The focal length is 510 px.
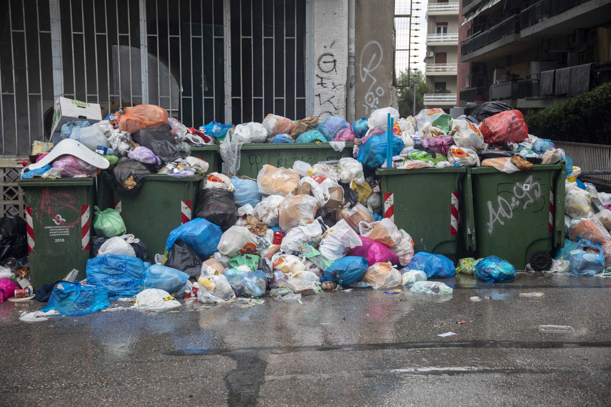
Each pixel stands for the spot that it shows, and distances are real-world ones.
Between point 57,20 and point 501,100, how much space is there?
25.2 meters

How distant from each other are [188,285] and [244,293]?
50 centimetres

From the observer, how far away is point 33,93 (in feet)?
23.2

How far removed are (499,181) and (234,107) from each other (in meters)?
3.95

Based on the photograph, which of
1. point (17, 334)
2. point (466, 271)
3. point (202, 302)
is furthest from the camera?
point (466, 271)

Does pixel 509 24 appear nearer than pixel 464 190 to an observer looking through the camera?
No

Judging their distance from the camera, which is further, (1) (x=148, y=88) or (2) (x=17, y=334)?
(1) (x=148, y=88)

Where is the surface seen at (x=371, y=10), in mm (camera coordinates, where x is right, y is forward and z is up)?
(975, 7551, 2882)

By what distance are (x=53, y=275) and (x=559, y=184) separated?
16.1 ft

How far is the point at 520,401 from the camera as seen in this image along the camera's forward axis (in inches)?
103

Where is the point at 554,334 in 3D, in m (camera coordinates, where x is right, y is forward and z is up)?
(1.73, 3.53, -0.91)

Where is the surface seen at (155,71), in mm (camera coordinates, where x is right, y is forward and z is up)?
(-2150, 7270, 1892)

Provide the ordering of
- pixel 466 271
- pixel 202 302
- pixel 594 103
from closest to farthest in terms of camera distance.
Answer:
pixel 202 302
pixel 466 271
pixel 594 103

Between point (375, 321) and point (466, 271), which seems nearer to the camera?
point (375, 321)

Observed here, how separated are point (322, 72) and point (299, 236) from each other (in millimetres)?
3370

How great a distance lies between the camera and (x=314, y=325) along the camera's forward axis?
373 cm

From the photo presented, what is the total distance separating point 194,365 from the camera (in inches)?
120

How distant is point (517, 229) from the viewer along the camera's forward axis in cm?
516

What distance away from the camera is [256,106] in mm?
7496

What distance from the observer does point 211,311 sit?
408 cm

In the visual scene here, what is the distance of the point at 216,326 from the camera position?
12.2 feet

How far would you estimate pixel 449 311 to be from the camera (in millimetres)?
4027

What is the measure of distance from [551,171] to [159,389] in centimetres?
423
